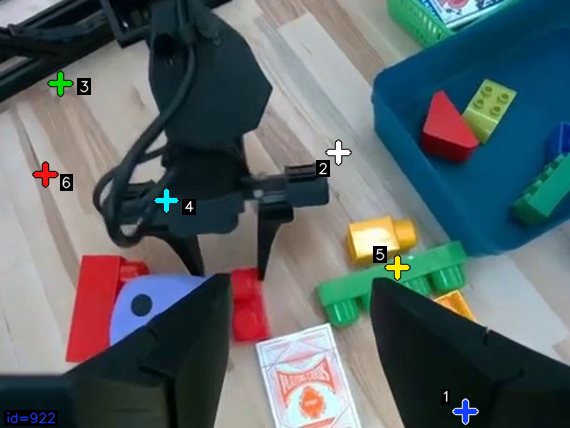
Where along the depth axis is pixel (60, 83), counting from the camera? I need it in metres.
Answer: Approx. 0.479 metres.
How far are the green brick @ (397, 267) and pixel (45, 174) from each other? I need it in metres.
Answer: Approx. 0.378 metres.
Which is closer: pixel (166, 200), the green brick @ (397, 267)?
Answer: Pixel (166, 200).
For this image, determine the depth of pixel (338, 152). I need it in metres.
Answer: Approx. 0.427 metres.
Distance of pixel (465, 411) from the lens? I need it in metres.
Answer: Approx. 0.066 metres.
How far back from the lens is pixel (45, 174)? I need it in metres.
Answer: Approx. 0.442 metres.
